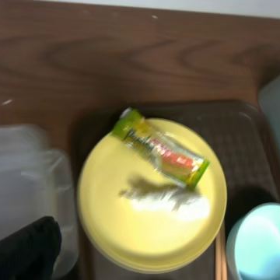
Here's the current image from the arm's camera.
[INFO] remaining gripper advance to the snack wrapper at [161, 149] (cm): 22.2
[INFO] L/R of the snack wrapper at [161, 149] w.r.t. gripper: left
